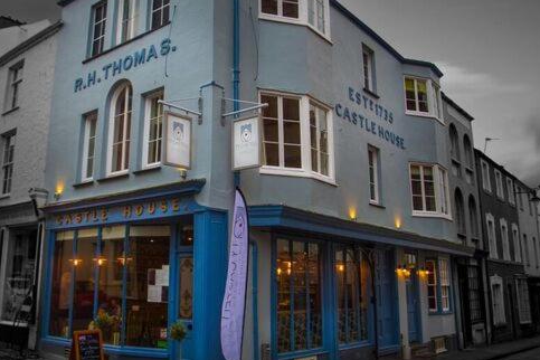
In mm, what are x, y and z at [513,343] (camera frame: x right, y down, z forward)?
(10585, 7095, 23801)

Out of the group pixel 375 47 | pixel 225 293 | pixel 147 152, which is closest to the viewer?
pixel 225 293

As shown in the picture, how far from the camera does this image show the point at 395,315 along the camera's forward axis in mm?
16191

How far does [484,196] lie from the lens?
2554 centimetres

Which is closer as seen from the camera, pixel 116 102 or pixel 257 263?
pixel 257 263

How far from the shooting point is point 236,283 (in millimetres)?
9439

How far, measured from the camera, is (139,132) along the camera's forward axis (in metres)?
12.0

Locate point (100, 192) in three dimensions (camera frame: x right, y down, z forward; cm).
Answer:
(-425, 32, 1261)

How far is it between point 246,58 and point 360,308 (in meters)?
7.58

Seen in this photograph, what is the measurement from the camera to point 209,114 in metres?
10.6

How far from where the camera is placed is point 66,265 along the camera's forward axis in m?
13.3

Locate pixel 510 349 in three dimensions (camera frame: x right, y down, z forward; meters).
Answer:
(9.18, 6.46, 20.94)

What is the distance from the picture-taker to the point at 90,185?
1300 centimetres

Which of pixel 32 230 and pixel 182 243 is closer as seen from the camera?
pixel 182 243

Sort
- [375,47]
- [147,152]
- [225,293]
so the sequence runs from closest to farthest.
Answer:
[225,293], [147,152], [375,47]

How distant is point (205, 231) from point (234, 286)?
4.14ft

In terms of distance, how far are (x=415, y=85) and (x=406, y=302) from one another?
25.7 feet

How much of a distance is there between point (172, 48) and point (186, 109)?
1833 millimetres

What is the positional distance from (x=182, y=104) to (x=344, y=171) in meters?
5.22

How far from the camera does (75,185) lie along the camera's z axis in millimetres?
13298

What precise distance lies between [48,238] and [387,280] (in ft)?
32.9

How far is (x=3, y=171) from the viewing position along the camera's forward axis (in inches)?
655
